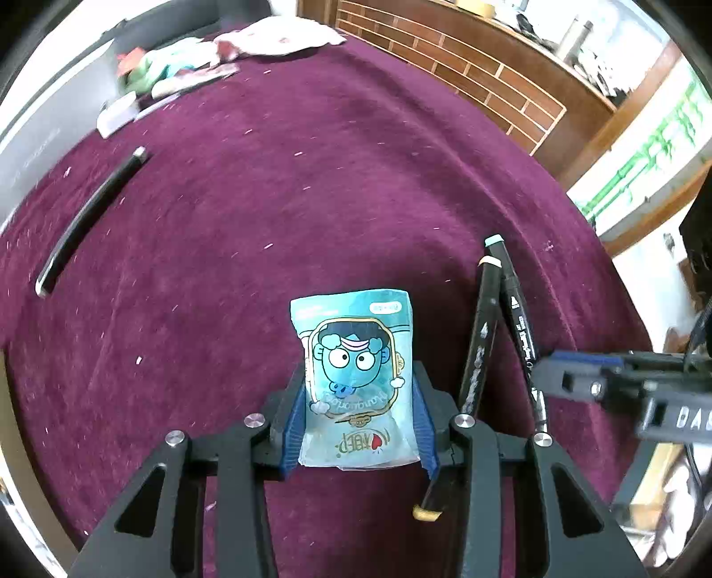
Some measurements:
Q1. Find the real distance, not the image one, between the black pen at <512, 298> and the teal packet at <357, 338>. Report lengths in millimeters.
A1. Somewhere around 93 millimeters.

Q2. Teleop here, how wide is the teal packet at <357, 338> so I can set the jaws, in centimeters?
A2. About 4.0 centimeters across.

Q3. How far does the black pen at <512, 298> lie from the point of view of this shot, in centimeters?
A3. Estimated at 13.4 centimeters.

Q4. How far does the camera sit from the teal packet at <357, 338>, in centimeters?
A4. That's 10.3 centimeters.

